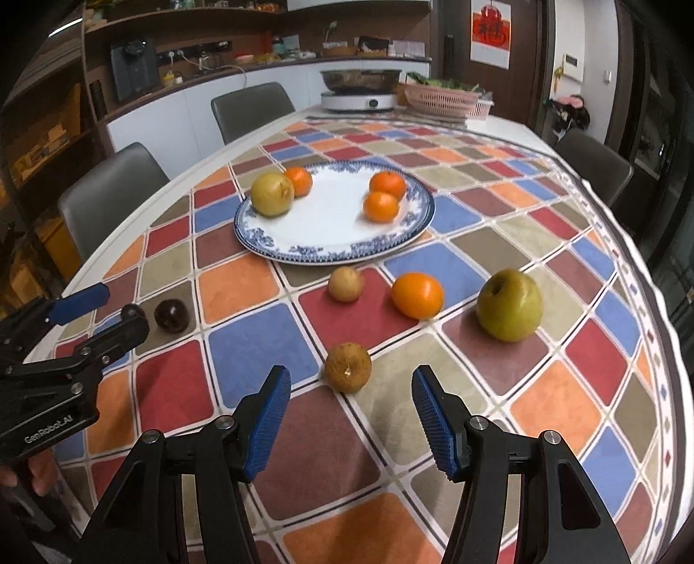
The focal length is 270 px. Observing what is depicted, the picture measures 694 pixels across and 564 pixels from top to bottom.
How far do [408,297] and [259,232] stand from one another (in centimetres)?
16.3

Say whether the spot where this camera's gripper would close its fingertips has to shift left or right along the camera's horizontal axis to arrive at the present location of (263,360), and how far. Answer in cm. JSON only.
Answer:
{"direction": "left", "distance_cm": 6.0}

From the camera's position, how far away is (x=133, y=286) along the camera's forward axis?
227mm

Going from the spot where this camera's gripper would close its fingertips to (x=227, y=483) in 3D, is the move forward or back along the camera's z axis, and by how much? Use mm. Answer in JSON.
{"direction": "back", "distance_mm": 79}

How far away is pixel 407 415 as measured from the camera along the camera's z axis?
14.3 centimetres

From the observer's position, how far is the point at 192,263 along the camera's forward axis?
0.24 m

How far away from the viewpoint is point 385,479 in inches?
4.72

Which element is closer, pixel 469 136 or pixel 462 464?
pixel 462 464

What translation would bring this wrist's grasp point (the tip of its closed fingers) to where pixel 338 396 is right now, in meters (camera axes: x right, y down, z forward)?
(-0.009, 0.022, 0.024)

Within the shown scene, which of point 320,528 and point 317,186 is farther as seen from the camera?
point 317,186

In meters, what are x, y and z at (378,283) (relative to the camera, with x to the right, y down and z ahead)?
(0.021, -0.012, 0.211)

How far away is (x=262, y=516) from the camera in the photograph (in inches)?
4.12

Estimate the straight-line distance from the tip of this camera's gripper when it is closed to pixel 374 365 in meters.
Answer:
0.04

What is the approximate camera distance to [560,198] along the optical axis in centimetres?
33.0

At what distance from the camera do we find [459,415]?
80 mm

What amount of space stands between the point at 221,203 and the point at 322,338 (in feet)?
0.87

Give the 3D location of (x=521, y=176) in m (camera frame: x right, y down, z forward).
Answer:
(0.305, -0.220, 0.371)

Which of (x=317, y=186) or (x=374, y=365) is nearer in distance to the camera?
(x=374, y=365)

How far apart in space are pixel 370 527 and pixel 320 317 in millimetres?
143

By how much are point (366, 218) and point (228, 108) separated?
2.670 ft

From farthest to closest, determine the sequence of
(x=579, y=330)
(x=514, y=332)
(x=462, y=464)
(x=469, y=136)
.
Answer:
1. (x=469, y=136)
2. (x=579, y=330)
3. (x=514, y=332)
4. (x=462, y=464)

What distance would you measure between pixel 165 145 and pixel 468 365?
120.0cm

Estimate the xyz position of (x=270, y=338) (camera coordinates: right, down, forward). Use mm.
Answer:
(-57, 28, 182)

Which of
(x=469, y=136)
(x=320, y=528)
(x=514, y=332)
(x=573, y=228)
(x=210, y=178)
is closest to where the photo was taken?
(x=320, y=528)

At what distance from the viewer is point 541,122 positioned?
138.4 cm

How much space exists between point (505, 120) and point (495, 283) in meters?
1.11

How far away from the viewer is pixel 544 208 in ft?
0.98
